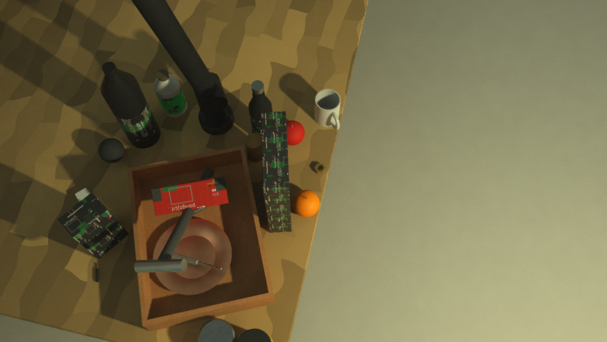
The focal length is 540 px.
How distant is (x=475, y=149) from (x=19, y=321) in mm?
1837

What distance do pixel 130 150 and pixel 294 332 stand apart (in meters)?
0.864

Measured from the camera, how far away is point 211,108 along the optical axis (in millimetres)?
1381

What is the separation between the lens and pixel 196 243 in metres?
1.351

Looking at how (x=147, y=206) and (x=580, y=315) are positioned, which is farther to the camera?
(x=580, y=315)

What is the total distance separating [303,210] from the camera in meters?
1.346

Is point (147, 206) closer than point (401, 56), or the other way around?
point (147, 206)

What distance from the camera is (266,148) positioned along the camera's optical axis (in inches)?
45.70

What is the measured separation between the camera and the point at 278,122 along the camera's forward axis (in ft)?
3.899

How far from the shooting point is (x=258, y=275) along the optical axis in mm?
1326

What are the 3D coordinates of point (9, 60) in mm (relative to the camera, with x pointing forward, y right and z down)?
(1604, -875, -330)

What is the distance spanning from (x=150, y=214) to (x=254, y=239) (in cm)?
28.0

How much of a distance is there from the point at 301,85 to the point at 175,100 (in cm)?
36.3

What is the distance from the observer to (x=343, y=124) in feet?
7.365

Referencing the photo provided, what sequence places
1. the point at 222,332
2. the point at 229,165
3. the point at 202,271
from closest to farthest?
the point at 222,332, the point at 202,271, the point at 229,165

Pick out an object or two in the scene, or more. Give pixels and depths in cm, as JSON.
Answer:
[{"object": "box", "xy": [276, 171], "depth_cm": 113.7}, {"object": "plate", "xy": [202, 248], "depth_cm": 134.5}, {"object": "mug", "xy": [327, 102], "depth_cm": 151.8}, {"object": "cylinder", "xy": [254, 147], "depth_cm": 138.6}]

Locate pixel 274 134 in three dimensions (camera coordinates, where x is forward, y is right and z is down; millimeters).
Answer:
(1175, -64, -79)

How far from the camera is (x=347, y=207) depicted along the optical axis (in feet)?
6.844
